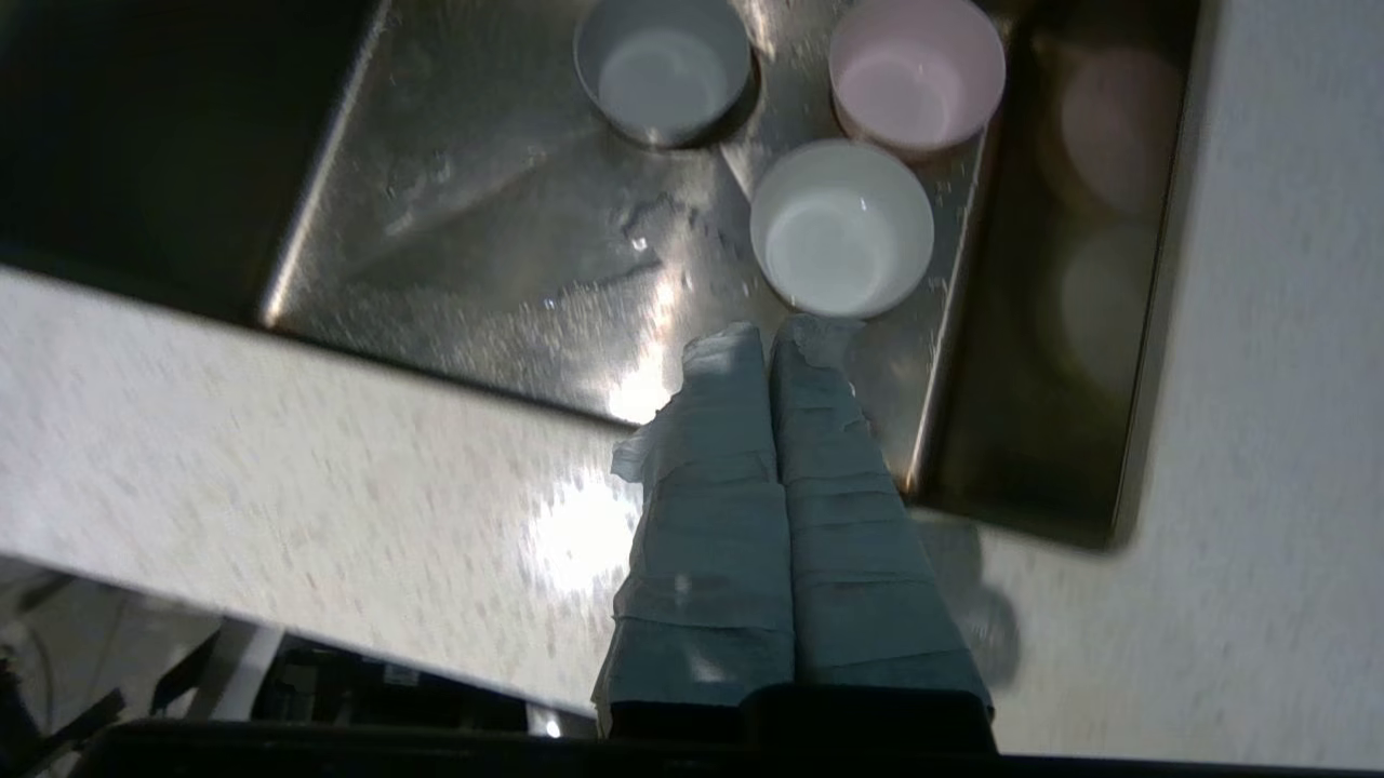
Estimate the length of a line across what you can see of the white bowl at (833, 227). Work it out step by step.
True size ≈ 12.6 cm
Edge pixels: (749, 223), (934, 233)
Size in the image = √((934 - 749)² + (233 - 223)²) = 185 px
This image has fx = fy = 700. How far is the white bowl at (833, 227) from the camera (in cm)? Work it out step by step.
Distance = focal length × true size / size in the image = 700 × 12.6 / 185 = 47.7 cm
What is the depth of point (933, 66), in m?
0.525
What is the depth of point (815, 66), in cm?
54.3
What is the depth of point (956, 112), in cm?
51.3
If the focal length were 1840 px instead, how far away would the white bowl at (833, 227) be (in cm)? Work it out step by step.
Distance = focal length × true size / size in the image = 1840 × 12.6 / 185 = 125.3 cm
